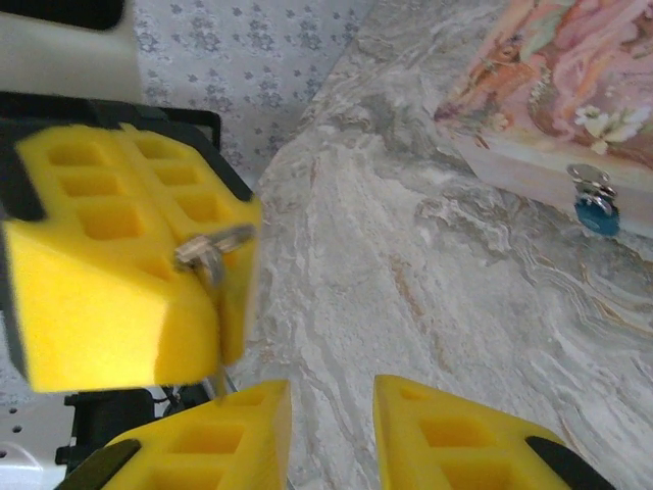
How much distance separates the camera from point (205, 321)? Around 0.067 m.
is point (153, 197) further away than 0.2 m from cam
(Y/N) N.
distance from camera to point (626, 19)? Around 0.236 m.
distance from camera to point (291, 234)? Around 0.503 m.
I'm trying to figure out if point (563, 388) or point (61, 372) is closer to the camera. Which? Point (61, 372).
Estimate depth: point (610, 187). Around 0.222 m.
